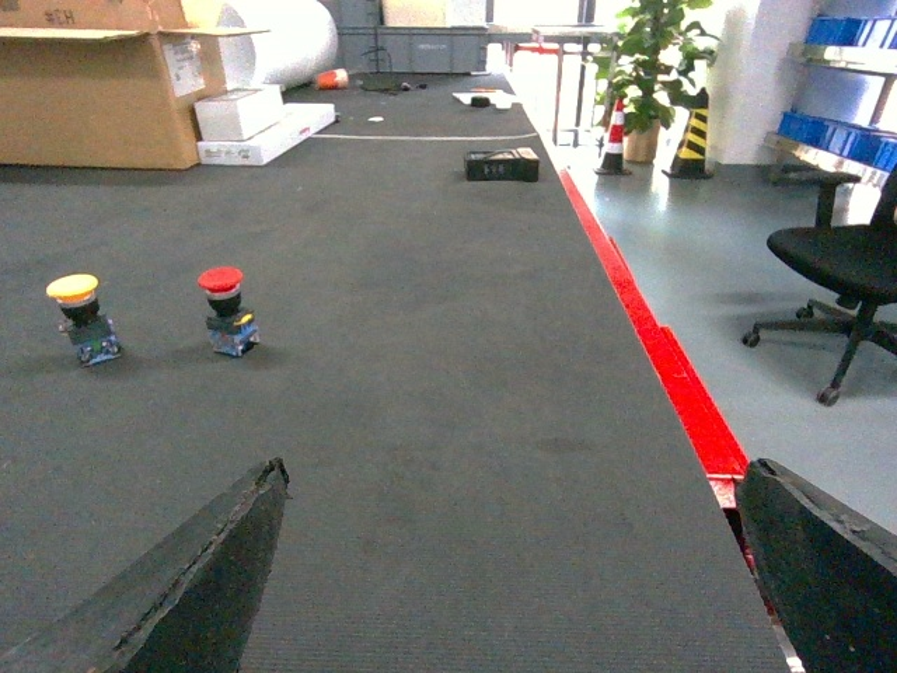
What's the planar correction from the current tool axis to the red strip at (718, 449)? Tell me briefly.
It's 7.5 in to the right and 8.6 in down.
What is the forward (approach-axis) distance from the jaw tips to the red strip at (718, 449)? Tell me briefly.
Roughly 10.6 in.
